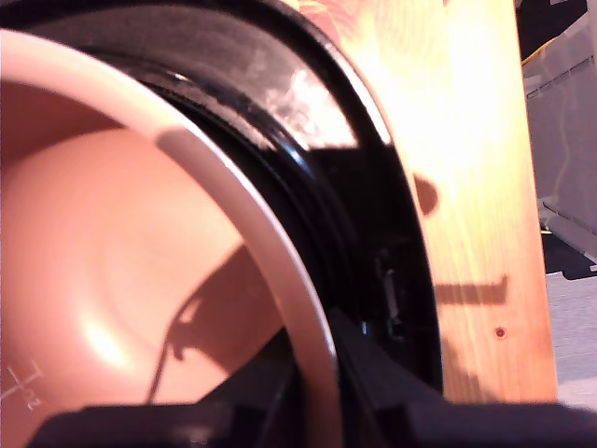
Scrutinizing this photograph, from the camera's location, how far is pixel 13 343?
14.4cm

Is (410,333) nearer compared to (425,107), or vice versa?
(410,333)

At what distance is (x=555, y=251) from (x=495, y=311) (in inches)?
29.49

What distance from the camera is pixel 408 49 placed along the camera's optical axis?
0.919ft

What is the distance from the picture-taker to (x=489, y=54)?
27.5cm

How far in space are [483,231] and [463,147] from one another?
6.0 centimetres

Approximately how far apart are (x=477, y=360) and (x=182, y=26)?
290 mm

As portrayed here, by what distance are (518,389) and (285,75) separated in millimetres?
294

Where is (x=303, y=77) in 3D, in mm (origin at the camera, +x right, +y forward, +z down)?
(1, 127, -44)

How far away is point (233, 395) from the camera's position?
0.083 metres

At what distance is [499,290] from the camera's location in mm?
299

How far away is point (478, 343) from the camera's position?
0.306 m

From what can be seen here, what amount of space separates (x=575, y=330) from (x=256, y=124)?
1217mm

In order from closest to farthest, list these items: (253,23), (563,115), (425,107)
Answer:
(253,23)
(425,107)
(563,115)

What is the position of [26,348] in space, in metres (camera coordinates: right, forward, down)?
(-0.094, 0.145, 0.043)

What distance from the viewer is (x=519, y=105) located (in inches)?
10.94

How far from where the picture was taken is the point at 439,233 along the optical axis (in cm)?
29.7

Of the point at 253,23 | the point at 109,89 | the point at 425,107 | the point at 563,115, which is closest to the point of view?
the point at 109,89

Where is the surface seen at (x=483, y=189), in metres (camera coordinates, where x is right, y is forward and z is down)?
(0.124, 0.289, -0.023)

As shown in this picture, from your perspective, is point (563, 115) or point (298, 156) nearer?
point (298, 156)

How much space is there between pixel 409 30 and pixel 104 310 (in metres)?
0.247

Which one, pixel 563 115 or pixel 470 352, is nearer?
pixel 470 352

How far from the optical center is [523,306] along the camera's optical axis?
29.9 cm
